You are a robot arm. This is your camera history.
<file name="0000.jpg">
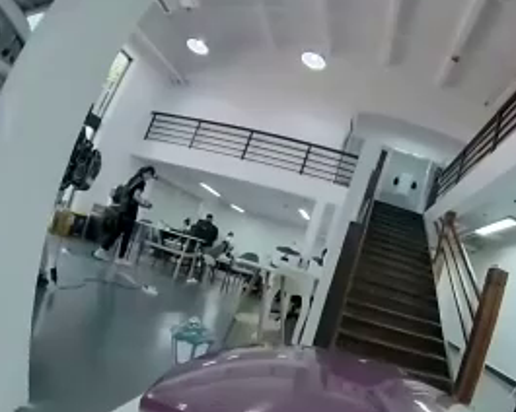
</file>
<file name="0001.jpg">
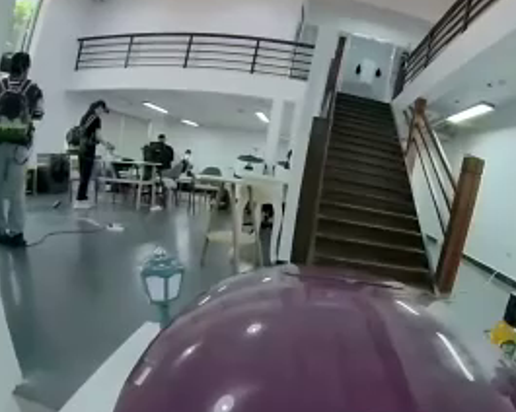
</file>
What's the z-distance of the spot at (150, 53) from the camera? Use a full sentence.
From where the picture was taken, the spot at (150, 53) is about 6.71 meters away.

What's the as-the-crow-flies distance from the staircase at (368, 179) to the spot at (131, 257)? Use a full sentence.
The spot at (131, 257) lies at a distance from the staircase at (368, 179) of about 2.86 meters.

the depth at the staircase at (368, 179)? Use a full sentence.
Seen from the camera, the staircase at (368, 179) lies at a depth of 3.70 meters.

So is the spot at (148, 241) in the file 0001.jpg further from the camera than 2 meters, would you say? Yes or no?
yes

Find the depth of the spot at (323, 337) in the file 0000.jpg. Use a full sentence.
The distance between the camera and the spot at (323, 337) in the file 0000.jpg comes out to 2.35 meters.

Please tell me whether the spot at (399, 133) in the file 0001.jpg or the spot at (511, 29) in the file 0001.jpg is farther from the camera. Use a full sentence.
Comparing how far the spot at (399, 133) in the file 0001.jpg and the spot at (511, 29) in the file 0001.jpg are from the camera, the farther is the spot at (399, 133) in the file 0001.jpg.

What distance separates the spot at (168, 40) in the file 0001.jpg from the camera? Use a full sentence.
In camera coordinates, the spot at (168, 40) in the file 0001.jpg has a depth of 6.61 meters.

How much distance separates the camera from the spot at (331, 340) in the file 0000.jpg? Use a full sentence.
Judging by eye, the spot at (331, 340) in the file 0000.jpg is 2.42 meters from the camera.

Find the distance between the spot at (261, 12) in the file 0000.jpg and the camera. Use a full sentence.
The depth of the spot at (261, 12) in the file 0000.jpg is 6.63 meters.

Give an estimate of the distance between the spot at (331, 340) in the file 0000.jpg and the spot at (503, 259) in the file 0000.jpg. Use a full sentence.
The distance of the spot at (331, 340) in the file 0000.jpg from the spot at (503, 259) in the file 0000.jpg is about 3.70 meters.

